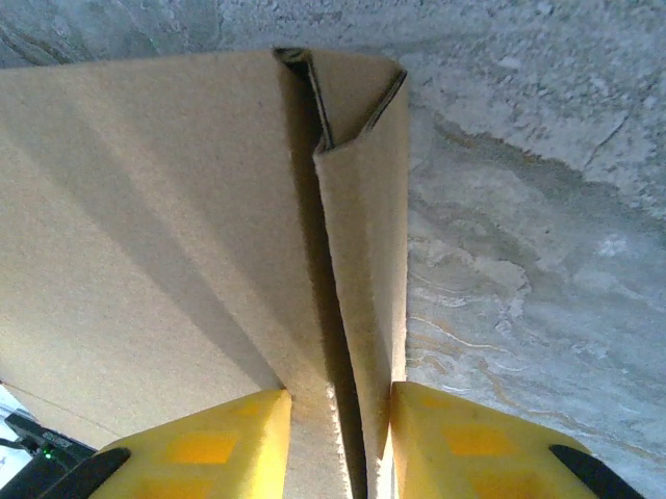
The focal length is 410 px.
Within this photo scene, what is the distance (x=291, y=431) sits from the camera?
0.117m

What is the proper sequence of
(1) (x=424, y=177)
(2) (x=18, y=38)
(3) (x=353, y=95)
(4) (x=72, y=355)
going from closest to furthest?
(3) (x=353, y=95) → (1) (x=424, y=177) → (2) (x=18, y=38) → (4) (x=72, y=355)

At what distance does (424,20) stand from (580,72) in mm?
29

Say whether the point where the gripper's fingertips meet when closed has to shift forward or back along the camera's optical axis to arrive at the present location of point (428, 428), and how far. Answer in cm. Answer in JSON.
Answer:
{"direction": "back", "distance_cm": 2.4}

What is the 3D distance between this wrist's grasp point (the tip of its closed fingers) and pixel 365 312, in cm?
2.7

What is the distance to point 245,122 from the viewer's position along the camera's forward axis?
67mm

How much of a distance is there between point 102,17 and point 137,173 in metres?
0.054

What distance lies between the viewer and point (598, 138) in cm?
7.4

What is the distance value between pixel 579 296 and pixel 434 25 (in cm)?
6.7

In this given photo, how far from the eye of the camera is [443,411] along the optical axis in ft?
0.248

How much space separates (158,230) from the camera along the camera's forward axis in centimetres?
9.2

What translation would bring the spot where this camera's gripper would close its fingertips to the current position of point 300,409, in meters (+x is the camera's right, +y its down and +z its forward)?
(-0.010, 0.007, 0.014)

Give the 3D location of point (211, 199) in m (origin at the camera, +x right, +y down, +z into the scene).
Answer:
(-0.024, -0.010, 0.079)

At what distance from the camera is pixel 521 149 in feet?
0.264

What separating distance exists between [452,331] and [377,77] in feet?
0.235

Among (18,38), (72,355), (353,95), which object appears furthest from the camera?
(72,355)

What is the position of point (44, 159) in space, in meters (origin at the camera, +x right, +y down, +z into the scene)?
(-0.070, -0.022, 0.096)

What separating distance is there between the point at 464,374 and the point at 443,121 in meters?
0.077

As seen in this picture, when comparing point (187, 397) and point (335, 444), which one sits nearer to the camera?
point (335, 444)

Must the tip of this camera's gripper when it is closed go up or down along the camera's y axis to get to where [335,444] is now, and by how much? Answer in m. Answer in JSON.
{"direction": "down", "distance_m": 0.017}

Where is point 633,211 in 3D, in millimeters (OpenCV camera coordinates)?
(58, -7, 78)

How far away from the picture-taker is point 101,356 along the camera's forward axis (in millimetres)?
153

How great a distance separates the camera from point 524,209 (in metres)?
0.087

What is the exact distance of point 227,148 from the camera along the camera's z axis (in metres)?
0.071

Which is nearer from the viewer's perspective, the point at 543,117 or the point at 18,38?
the point at 543,117

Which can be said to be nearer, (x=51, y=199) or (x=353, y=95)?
(x=353, y=95)
